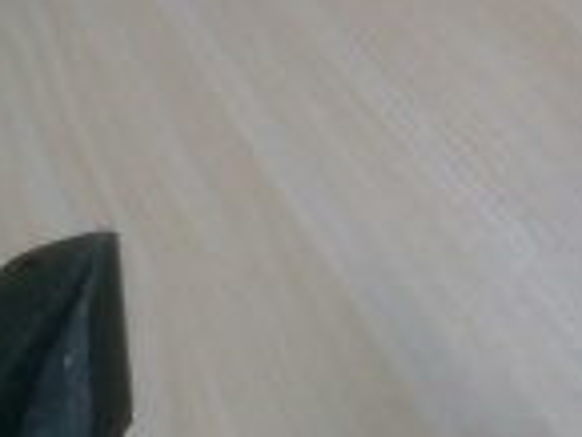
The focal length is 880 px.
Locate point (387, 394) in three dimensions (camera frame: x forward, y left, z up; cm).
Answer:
(15.7, -1.8, -3.2)

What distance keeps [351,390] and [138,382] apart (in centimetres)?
4.2

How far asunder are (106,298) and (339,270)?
8.8 centimetres

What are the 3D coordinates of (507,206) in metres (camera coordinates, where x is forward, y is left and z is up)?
(0.175, -0.044, 0.002)

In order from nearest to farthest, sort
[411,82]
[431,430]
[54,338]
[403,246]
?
[54,338]
[431,430]
[403,246]
[411,82]

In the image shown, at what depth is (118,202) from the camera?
20.0 centimetres

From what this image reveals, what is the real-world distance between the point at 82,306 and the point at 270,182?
0.111 m

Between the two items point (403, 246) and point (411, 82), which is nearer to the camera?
point (403, 246)

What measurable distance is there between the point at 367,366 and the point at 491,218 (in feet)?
0.132

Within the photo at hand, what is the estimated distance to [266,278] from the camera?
17.8 cm

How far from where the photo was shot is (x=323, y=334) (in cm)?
16.8

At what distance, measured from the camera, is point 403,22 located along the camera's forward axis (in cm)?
21.5

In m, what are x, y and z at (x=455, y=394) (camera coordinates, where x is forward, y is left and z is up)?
(0.154, -0.029, -0.031)

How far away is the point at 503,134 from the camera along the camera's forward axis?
0.187 metres

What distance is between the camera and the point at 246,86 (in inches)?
8.43

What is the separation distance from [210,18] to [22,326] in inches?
6.61

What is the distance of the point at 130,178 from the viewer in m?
0.204

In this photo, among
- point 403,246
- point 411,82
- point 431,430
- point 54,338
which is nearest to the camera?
point 54,338

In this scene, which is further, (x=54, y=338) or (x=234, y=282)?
(x=234, y=282)

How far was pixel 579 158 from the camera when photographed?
17.8 centimetres

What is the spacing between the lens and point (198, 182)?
0.199 metres

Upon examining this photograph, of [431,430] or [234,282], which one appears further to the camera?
[234,282]

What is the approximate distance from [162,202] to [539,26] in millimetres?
98
